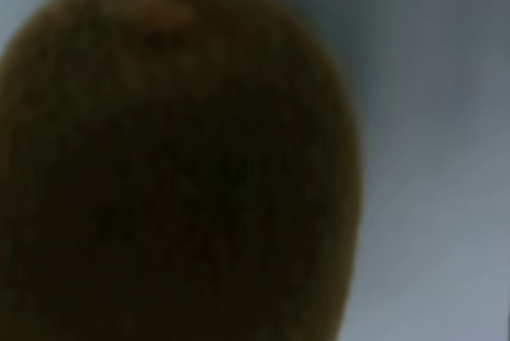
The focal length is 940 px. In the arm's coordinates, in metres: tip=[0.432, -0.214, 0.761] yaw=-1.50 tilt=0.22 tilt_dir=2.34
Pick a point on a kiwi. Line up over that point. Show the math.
Kiwi: pixel (159, 189)
Going straight down, the gripper lands at: (184, 279)
Gap right in the picture ≈ -0.004 m
Gap up in the picture ≈ 0.012 m
Picture right, in the arm's axes = (cos(yaw), sin(yaw)) = (cos(-1.50), sin(-1.50)) = (0.071, -0.997)
Picture up, in the arm's axes = (-sin(yaw), cos(yaw)) = (0.997, 0.071)
Move = gap right * picture right + gap up * picture up = -0.004 * (0.071, -0.997) + 0.012 * (0.997, 0.071) = (0.012, 0.005) m
New position = tip + move = (0.432, -0.214) + (0.012, 0.005) = (0.444, -0.209) m
Distance to move = sqrt(0.012^2 + 0.005^2) = 0.013 m
Lined up before the move (within 0.02 m)? 0.013 < 0.02, so yes
